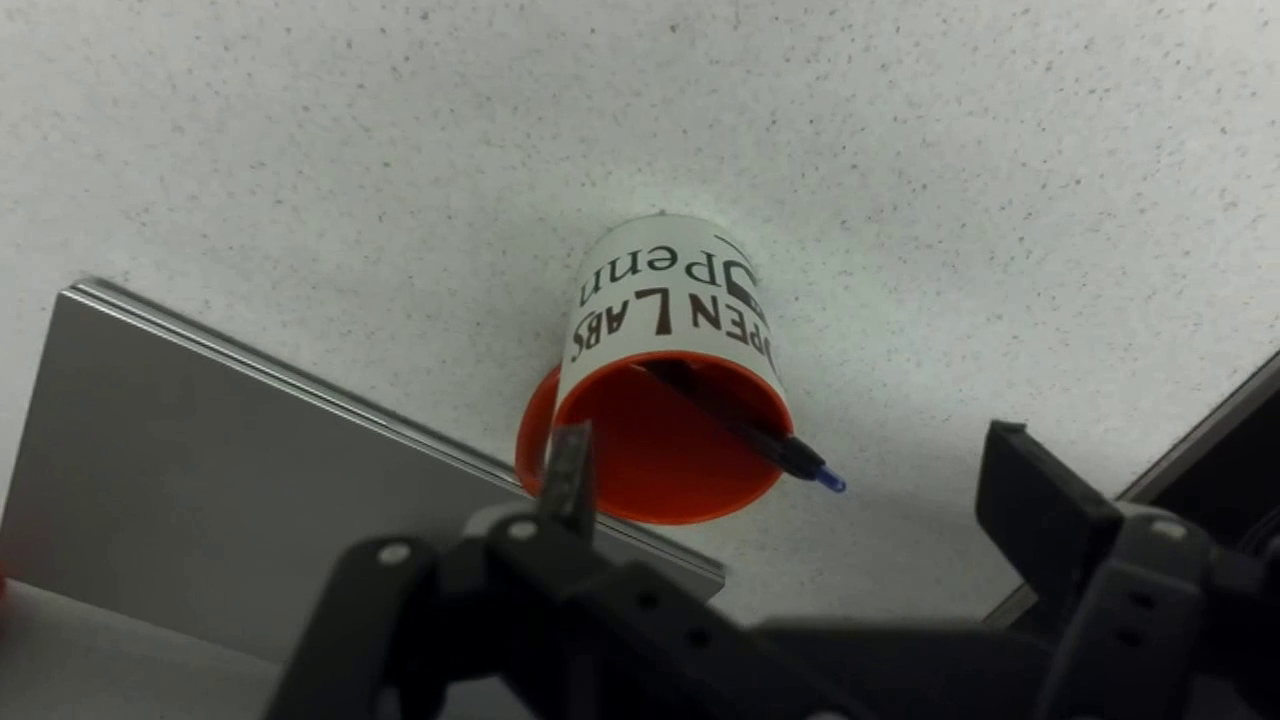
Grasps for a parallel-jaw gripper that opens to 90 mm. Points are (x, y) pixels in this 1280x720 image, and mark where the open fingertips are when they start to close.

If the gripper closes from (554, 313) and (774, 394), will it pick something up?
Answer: No

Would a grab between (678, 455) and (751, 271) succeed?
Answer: Yes

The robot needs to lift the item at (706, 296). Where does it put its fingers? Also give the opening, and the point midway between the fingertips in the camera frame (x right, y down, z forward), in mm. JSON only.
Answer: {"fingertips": [[553, 376], [791, 333]], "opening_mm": 89, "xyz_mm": [10, -2, 269]}

